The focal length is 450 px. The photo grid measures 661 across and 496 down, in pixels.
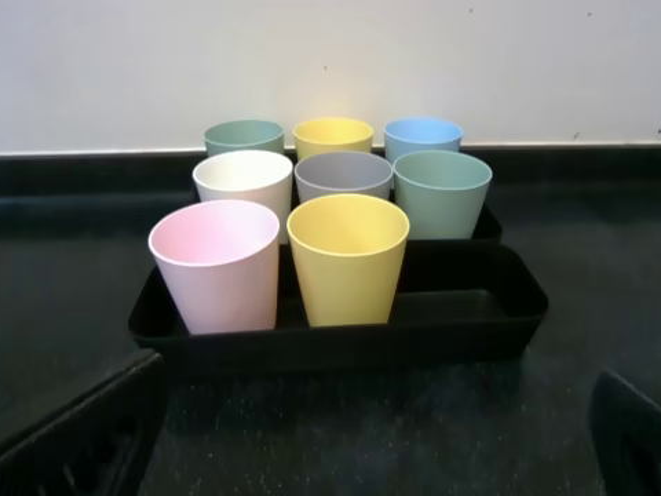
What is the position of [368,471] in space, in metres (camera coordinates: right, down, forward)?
(0.020, 0.118, 0.233)

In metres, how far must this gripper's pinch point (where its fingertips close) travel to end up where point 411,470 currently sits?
0.163

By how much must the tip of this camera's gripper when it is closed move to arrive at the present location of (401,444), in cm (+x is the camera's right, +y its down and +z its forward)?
(3.4, 7.4, 15.0)

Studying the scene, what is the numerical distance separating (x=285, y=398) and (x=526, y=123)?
0.403m

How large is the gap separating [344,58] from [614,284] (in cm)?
33.0

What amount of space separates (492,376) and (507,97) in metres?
0.326

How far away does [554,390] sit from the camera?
273 millimetres

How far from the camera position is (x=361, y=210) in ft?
1.006

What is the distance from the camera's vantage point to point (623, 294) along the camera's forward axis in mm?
355

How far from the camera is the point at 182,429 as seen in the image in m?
0.261

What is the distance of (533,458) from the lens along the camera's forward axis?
0.771ft

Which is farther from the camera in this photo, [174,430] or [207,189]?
[207,189]

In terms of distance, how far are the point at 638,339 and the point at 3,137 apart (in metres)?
0.631

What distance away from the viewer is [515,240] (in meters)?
0.434

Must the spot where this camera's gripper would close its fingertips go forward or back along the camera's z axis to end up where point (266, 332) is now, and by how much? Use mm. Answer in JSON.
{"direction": "forward", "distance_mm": 171}

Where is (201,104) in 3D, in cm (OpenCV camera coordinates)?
(-13.4, -15.1, 47.6)

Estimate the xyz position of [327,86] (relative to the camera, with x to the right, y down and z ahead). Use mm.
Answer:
(-3, -168, 464)

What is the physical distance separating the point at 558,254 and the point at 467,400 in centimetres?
21.0

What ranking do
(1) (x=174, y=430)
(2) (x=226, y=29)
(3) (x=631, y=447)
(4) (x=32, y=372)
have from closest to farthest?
(3) (x=631, y=447)
(1) (x=174, y=430)
(4) (x=32, y=372)
(2) (x=226, y=29)

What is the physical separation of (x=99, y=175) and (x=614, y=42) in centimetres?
57.8

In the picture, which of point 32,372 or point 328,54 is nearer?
point 32,372

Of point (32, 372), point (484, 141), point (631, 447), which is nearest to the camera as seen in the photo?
point (631, 447)

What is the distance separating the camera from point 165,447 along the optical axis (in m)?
0.250

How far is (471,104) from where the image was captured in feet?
1.570

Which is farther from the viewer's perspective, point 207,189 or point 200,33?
point 200,33

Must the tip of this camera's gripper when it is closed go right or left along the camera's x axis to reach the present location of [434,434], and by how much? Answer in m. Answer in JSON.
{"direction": "right", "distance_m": 0.054}

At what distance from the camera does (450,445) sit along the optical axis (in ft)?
0.801
